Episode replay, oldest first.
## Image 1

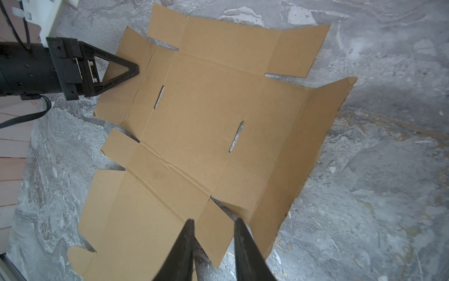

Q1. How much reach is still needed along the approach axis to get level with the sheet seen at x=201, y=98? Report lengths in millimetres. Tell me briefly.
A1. 161 mm along the approach axis.

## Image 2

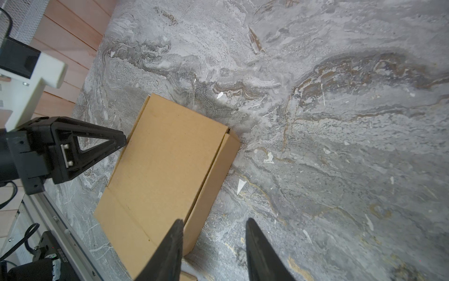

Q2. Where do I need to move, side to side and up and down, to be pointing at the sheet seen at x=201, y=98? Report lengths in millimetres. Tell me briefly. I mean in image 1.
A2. Approximately 15 mm left and 33 mm up.

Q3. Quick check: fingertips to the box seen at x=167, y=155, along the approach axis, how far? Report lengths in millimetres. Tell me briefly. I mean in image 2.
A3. 109 mm forward.

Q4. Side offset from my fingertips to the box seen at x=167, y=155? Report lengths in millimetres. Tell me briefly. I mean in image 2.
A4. 57 mm left or so.

